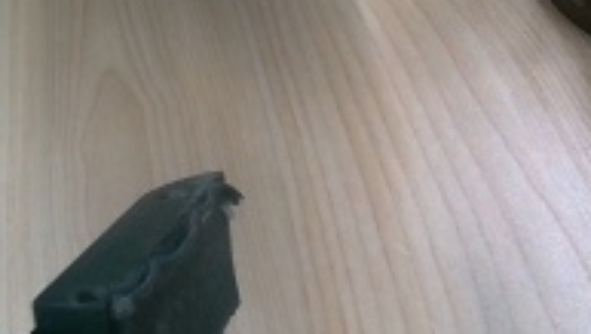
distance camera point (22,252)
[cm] around 22.4cm
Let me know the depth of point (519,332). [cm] around 17.3cm
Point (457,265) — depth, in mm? around 187mm
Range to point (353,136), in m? around 0.218m
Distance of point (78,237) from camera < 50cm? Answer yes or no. yes
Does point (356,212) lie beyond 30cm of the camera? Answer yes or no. no
